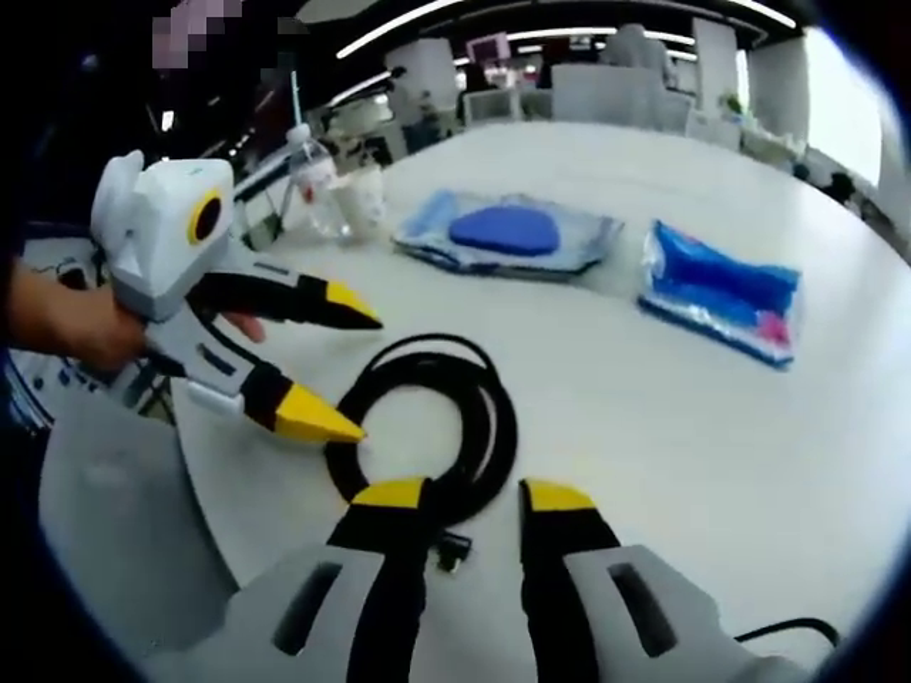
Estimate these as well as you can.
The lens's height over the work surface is 14.0 cm.
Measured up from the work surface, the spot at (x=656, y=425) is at 0.0 cm.
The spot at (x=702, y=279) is 1.7 cm above the work surface.
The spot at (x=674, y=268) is 1.8 cm above the work surface.
